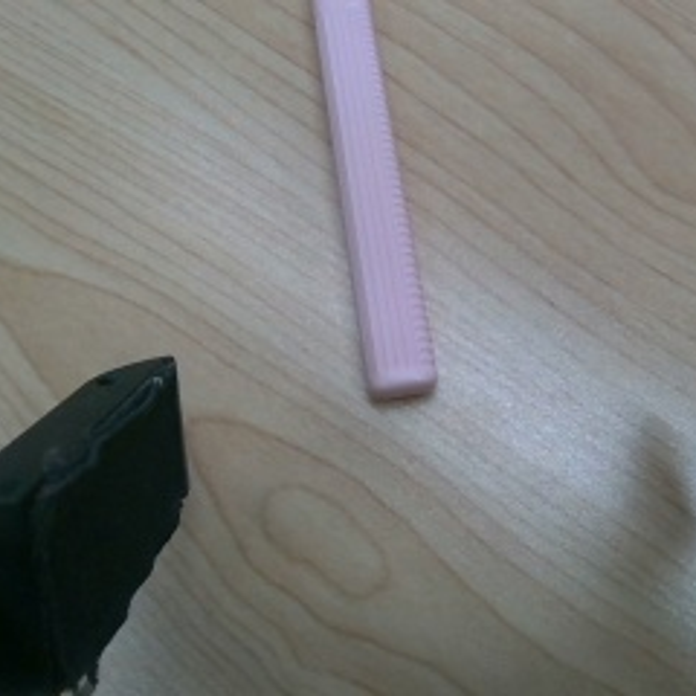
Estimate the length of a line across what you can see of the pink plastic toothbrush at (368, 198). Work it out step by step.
Actual size ≈ 1.2 cm
Edges: (342, 202), (402, 193)
Size in the image = √((402 - 342)² + (202 - 193)²) = 61 px
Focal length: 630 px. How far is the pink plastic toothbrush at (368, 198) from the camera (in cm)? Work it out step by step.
Distance from the camera = focal length · actual size / size in the image = 630 · 1.2 / 61 = 12.4 cm
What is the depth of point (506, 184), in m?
0.130
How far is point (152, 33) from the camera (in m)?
0.143
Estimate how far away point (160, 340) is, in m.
0.120
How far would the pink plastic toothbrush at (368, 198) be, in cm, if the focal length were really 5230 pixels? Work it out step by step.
Distance from the camera = focal length · actual size / size in the image = 5230 · 1.2 / 61 = 102.9 cm
